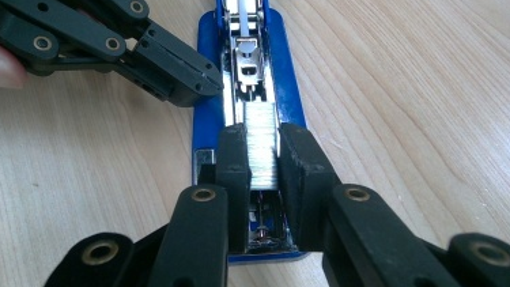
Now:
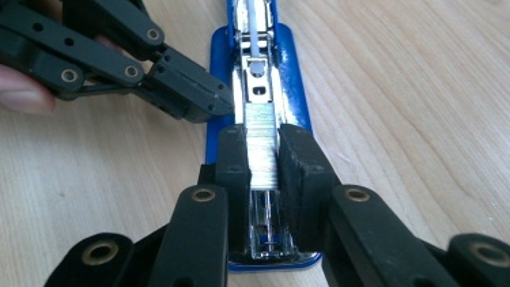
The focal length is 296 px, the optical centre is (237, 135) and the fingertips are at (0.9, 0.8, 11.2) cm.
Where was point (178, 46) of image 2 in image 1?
[164, 26]
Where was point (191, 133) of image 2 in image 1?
[176, 119]
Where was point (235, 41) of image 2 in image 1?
[224, 21]
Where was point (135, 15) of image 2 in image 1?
out of view
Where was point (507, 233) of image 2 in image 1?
[501, 219]
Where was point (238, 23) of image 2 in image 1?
[227, 4]
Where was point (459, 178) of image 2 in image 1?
[452, 165]
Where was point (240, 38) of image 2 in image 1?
[229, 18]
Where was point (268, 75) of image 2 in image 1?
[258, 56]
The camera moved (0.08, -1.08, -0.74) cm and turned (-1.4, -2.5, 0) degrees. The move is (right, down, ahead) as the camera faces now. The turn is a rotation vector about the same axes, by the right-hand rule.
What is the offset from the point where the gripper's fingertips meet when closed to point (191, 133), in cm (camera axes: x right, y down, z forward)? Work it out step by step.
Match in image 1: (176, 119)
Lens distortion: small
With the camera's turn undone = (176, 119) rotated by (1.4, 2.5, 0) degrees = (189, 112)
Shift in y = 112 - 133 = -21 px
Pixels from centre = 112 - 135 = -23 px
Depth = (focal length · move down - pixels from centre · move ahead) / shift = (296 · (-1.08) - (-23) · (-0.74)) / (-21) = (-319.68 - 17.02) / (-21) = -336.7 / (-21) = 16.0 cm
Right of the camera = (x - centre x) · depth / focal length = (191 - 237) · 16.0 / 296 = -2.5 cm
Down from the camera = (y - centre y) · depth / focal length = (133 - 135) · 16.0 / 296 = -0.1 cm
Offset = (right, down, depth) - fingertips = (-2.5, -0.1, 16.0) - (0.9, 0.8, 11.2) = (-3.4, -0.9, 4.8) cm
Is that point where the fingertips would close? no
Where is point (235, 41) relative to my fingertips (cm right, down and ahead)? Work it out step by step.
Match in image 1: (224, 21)
Lens distortion: small
With the camera's turn undone = (224, 21) rotated by (1.4, 2.5, 0) degrees = (237, 13)
Shift in y = 13 - 41 = -28 px
Pixels from centre = 13 - 135 = -122 px
Depth = (focal length · move down - pixels from centre · move ahead) / shift = (296 · (-1.08) - (-122) · (-0.74)) / (-28) = (-319.68 - 90.28) / (-28) = -409.96 / (-28) = 14.6 cm
Right of the camera = (x - centre x) · depth / focal length = (235 - 237) · 14.6 / 296 = -0.1 cm
Down from the camera = (y - centre y) · depth / focal length = (41 - 135) · 14.6 / 296 = -4.6 cm
Offset = (right, down, depth) - fingertips = (-0.1, -4.6, 14.6) - (0.9, 0.8, 11.2) = (-1.0, -5.4, 3.4) cm
Is that point where the fingertips would close? no
